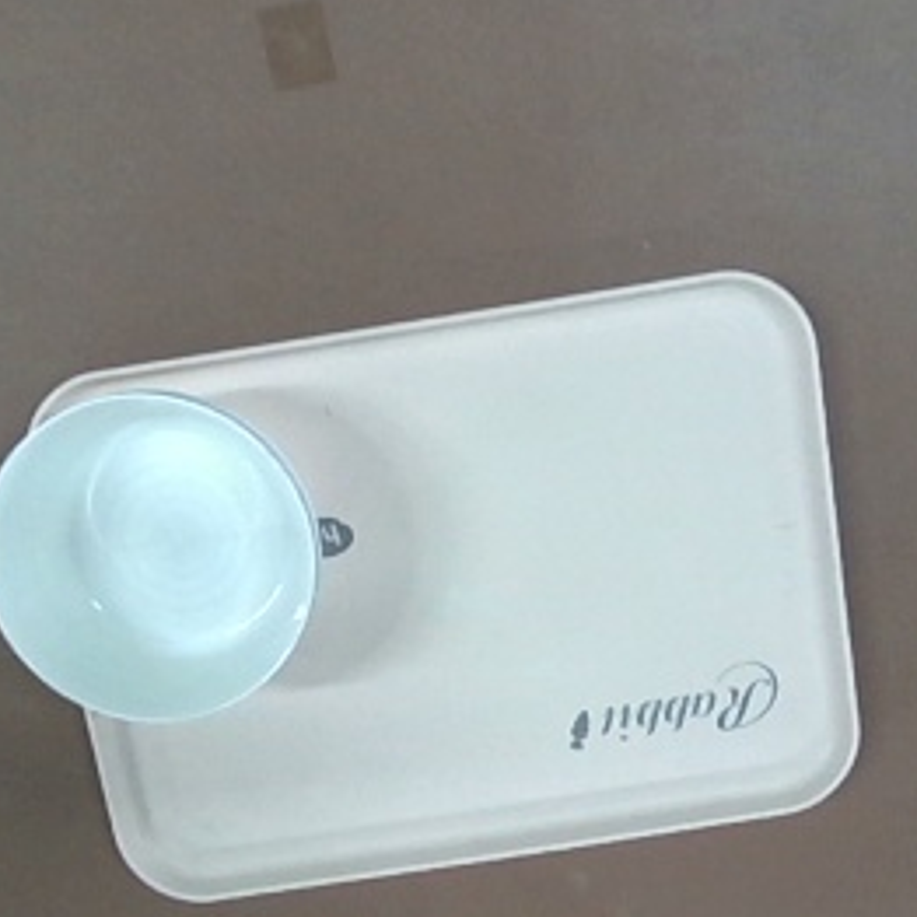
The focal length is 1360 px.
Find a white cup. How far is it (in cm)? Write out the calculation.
Location: (148, 530)
Endpoints: (148, 393), (148, 719)
Span in the image = 719 - 393 = 326 px
Actual span: about 11.9 cm
Distance from the camera = focal length * actual span / span in the image = 1360 * 11.9 / 326 = 49.6 cm
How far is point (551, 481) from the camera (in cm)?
53.3
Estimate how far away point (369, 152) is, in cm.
50.8
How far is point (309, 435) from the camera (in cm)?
52.8
